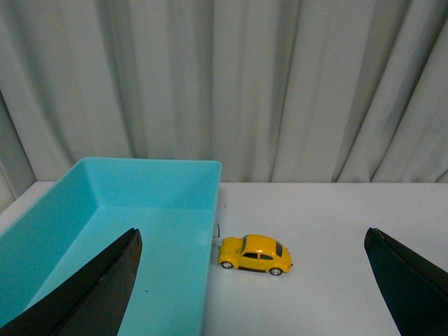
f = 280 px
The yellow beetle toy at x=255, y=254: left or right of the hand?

right

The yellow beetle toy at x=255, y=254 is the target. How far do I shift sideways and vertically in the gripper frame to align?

35 millimetres right and 224 millimetres down

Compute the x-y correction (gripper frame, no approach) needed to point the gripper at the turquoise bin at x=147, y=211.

148 millimetres left and 248 millimetres down

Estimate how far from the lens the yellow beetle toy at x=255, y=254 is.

approx. 389 millimetres

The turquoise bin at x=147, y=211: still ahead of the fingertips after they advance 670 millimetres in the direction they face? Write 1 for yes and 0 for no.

0

